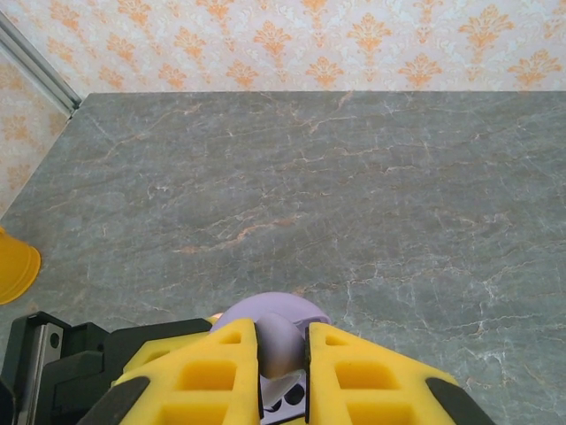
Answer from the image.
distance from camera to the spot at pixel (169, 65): 61.4cm
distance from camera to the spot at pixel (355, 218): 44.3cm
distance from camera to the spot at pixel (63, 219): 55.8cm
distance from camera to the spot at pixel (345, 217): 44.7cm
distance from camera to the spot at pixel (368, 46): 49.1cm
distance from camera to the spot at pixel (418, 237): 41.1cm
